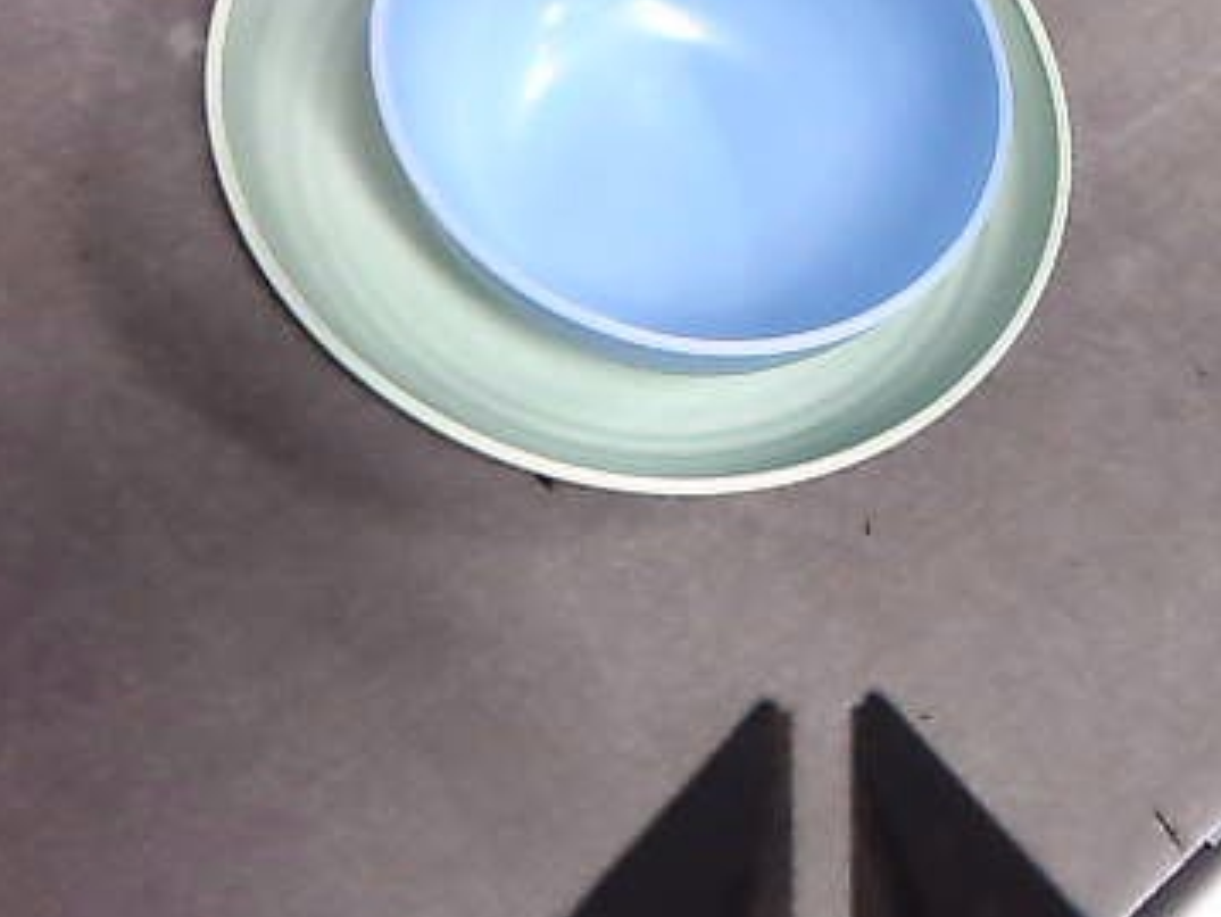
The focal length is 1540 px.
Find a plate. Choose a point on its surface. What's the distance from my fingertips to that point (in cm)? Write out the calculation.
Where the fingertips would meet: at (835, 745), depth: about 12.3 cm
Plate: at (356, 253), depth: about 34.8 cm
Ahead = object depth - fingertip depth = 34.8 - 12.3 = 22.5 cm
Right of the fingertips: about -10.6 cm
Down from the fingertips: about -5.7 cm
Distance = sqrt(ahead^2 + right^2 + down^2) = sqrt(22.5^2 + (-10.6)^2 + (-5.7)^2) = 25.5 cm
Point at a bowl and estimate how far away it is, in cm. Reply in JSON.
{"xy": [687, 73], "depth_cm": 38.8}
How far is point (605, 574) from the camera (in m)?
0.34
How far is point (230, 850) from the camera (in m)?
0.30
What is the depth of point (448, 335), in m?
0.35
